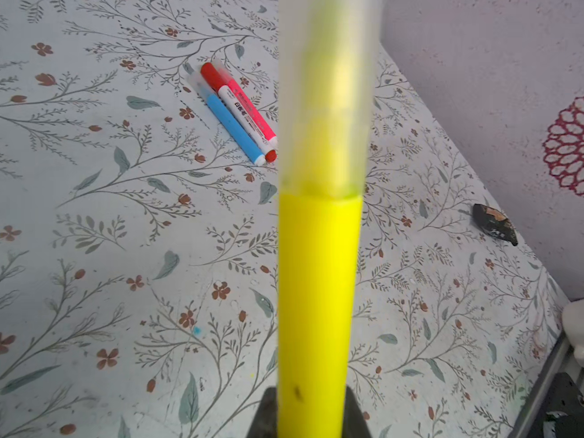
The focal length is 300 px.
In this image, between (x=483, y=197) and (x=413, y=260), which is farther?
(x=483, y=197)

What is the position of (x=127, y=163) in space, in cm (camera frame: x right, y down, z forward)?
(-15.6, -4.9, 30.2)

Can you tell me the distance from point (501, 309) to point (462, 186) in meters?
0.212

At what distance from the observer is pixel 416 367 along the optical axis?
12.42 inches

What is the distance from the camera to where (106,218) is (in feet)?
0.886

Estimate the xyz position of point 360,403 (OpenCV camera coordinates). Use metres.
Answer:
(0.065, 0.163, 0.274)

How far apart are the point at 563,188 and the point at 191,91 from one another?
0.626 m

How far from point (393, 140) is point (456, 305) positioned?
0.879 ft

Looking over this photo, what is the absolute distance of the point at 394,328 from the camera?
0.328 m

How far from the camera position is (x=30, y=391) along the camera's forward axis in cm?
20.0

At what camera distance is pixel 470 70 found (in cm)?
59.1

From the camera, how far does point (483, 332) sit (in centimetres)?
37.8

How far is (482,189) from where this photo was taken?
0.549 metres

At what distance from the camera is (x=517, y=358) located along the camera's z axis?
380mm

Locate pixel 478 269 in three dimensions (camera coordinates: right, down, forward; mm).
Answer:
(282, 72, 435)

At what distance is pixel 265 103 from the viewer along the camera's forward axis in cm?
42.3

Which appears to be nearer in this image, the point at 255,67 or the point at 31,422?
the point at 31,422

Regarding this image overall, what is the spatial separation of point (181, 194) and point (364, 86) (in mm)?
289

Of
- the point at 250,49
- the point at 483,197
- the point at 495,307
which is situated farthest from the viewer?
the point at 483,197

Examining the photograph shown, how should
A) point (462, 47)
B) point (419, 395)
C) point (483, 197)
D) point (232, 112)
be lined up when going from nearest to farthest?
point (419, 395) → point (232, 112) → point (483, 197) → point (462, 47)

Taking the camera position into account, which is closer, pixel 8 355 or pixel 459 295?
pixel 8 355

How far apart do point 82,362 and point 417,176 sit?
0.471 meters

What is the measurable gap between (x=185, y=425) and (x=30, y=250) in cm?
16.9
